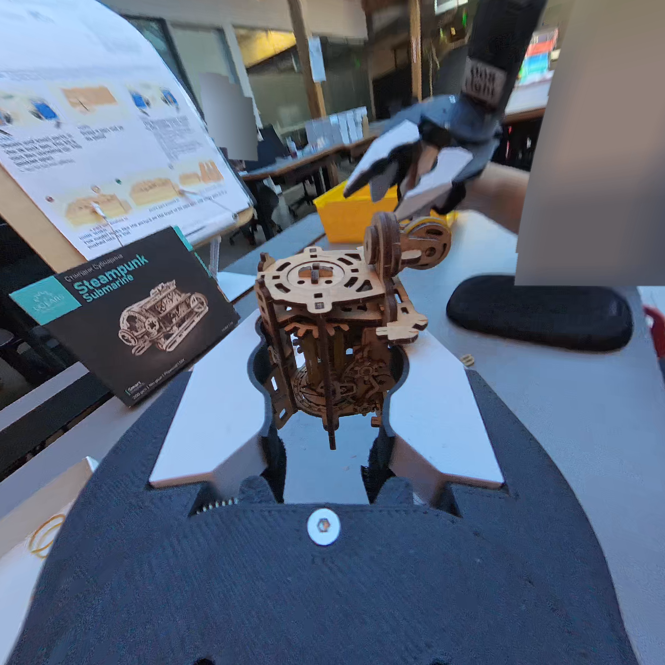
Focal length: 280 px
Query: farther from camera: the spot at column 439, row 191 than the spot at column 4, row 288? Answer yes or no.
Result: no
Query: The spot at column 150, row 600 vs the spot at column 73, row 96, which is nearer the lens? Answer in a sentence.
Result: Of the spot at column 150, row 600 and the spot at column 73, row 96, nearest the camera position is the spot at column 150, row 600.
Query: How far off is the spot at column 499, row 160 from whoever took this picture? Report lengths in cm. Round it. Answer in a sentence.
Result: In camera coordinates, the spot at column 499, row 160 has a depth of 187 centimetres.
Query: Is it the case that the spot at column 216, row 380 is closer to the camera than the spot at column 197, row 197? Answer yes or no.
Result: yes
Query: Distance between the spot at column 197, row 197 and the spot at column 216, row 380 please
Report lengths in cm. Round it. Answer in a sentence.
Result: The 3D distance between the spot at column 197, row 197 and the spot at column 216, row 380 comes to 51 centimetres.
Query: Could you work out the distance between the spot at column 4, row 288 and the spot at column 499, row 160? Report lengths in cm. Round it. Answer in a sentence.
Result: Between the spot at column 4, row 288 and the spot at column 499, row 160, the distance is 257 centimetres.
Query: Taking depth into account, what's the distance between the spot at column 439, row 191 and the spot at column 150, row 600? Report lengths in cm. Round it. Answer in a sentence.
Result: A straight line from the spot at column 439, row 191 to the spot at column 150, row 600 would be 28 centimetres long.
